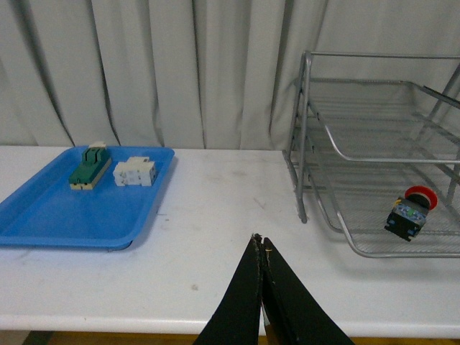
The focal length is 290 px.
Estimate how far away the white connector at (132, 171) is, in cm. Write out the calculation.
Actual size ≈ 8.4 cm
Endpoints: (113, 171), (155, 171)
Size in pixels = 155 - 113 = 42 px
Depth = focal length × actual size / size in pixels = 290 × 8.4 / 42 = 58.0 cm
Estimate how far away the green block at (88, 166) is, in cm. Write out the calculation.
Actual size ≈ 5.8 cm
Endpoints: (81, 161), (102, 176)
Size in pixels = √((102 - 81)² + (176 - 161)²) = 26 px
Depth = focal length × actual size / size in pixels = 290 × 5.8 / 26 = 64.7 cm
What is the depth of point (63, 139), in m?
0.745
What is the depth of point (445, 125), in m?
0.569
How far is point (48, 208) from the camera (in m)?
0.536
